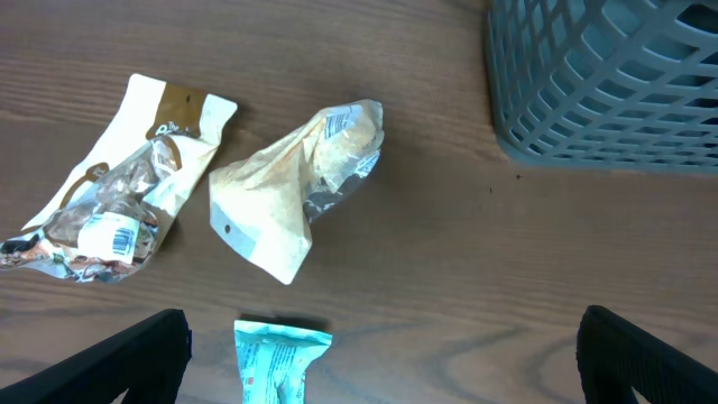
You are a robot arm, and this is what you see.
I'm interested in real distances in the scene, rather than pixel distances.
distance between the point at (341, 319) and the point at (365, 136)	17.9 centimetres
the point at (208, 84) camera distance	41.1 centimetres
foreground pick, the point at (536, 262) vs the point at (422, 28)	The point at (536, 262)
the point at (365, 136) depth (from camera)	36.7 centimetres
